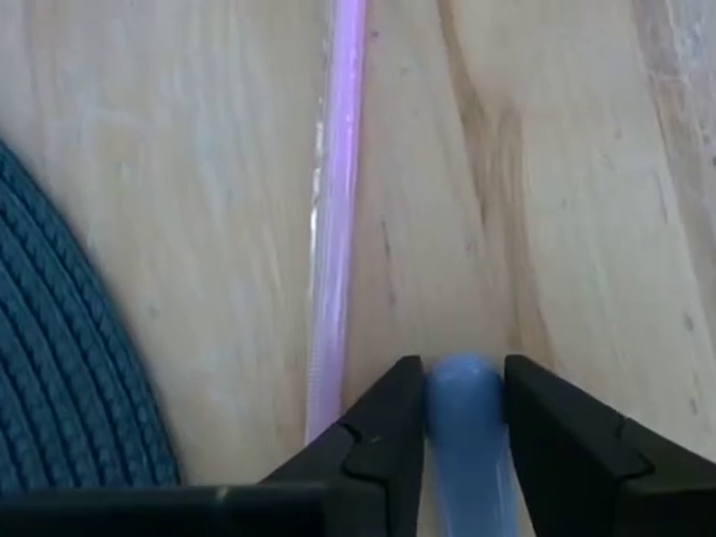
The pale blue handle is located 2.9 centimeters from the end effector's fingertips.
